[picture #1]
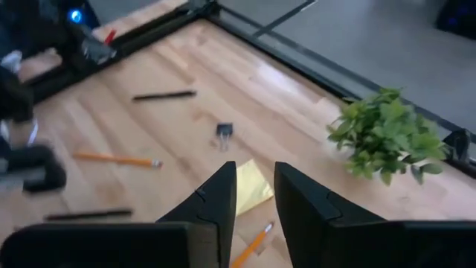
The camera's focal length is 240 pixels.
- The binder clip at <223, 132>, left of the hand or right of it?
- Left
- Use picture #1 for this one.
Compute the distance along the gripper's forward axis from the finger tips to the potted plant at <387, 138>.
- 19.2cm
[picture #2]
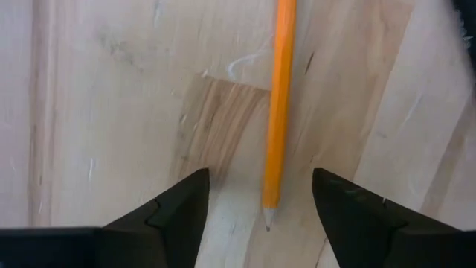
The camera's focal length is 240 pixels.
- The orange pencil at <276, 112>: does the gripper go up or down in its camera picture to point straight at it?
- Up
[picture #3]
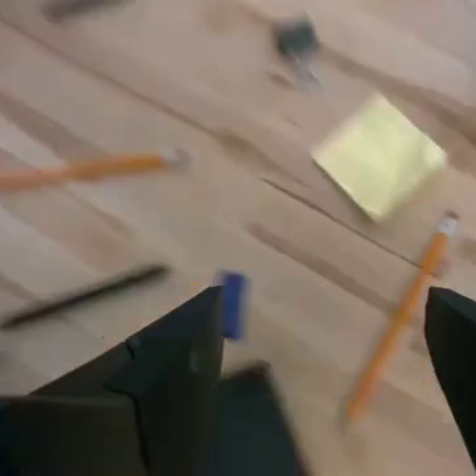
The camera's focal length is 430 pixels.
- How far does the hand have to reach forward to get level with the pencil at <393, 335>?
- 18.6cm
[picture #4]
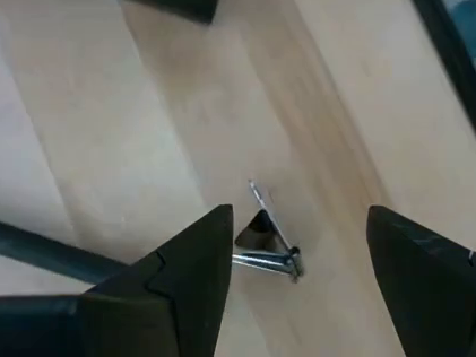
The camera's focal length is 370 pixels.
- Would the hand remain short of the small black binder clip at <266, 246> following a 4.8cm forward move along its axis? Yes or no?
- No
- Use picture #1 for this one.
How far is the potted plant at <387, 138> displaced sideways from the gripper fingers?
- Right: 18.2cm
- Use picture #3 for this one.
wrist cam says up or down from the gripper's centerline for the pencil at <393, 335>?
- Down
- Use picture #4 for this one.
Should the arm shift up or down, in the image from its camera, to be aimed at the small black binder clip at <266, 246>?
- Down
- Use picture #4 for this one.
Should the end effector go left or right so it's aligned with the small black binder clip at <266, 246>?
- Left
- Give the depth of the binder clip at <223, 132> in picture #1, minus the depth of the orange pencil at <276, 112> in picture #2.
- 38.3cm
